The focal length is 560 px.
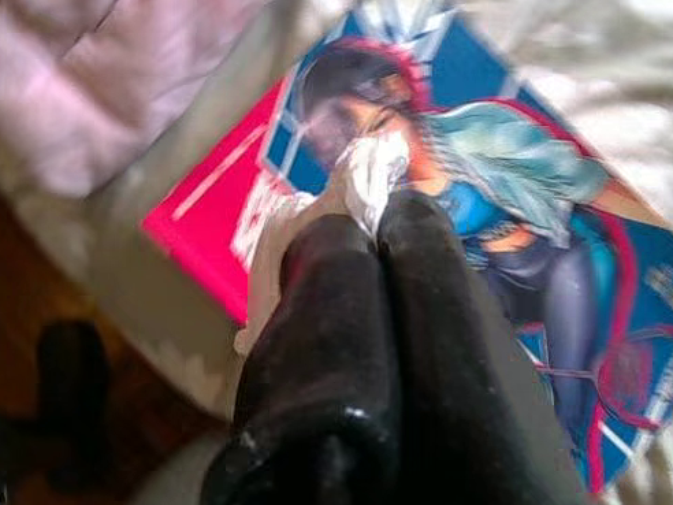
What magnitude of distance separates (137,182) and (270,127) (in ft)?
0.195

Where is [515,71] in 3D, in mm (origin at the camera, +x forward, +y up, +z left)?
(211, 70, -69)

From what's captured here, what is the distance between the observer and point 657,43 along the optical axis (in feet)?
0.758

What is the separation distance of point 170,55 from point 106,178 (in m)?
0.056

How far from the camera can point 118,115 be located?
0.206 metres

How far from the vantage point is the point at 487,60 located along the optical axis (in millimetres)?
209

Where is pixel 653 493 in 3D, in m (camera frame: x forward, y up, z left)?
(0.227, -0.104, -0.137)

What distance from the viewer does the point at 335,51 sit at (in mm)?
206

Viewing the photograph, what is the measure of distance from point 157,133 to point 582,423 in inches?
7.98

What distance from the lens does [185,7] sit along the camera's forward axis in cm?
19.4

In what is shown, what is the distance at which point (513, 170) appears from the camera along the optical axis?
0.210 m

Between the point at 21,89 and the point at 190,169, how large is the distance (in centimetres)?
6.3

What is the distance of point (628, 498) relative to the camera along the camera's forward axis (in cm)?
22.6

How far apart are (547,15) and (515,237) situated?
3.70 inches

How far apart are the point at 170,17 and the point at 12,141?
7.5 cm

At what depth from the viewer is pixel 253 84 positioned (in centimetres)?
21.5

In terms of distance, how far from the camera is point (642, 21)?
0.754ft

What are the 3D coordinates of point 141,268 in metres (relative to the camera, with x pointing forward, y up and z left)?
(0.236, -0.007, 0.083)
